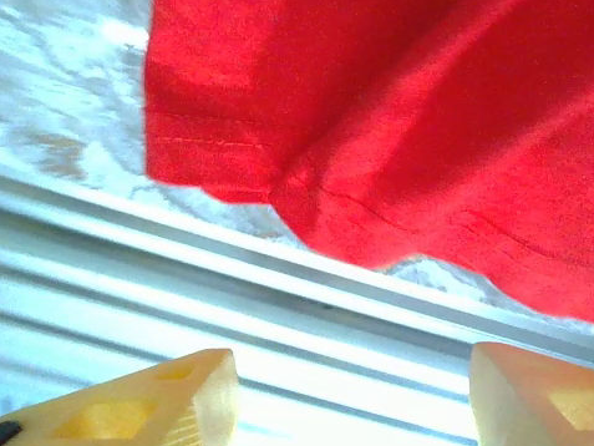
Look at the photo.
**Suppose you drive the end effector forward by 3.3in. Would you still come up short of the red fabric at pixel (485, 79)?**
nope

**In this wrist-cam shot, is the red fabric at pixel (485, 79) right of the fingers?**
yep

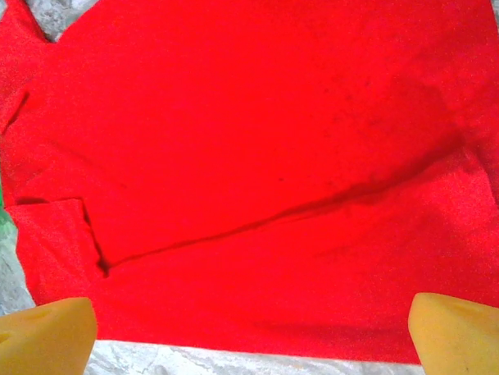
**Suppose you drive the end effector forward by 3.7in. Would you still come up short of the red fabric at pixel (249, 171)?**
yep

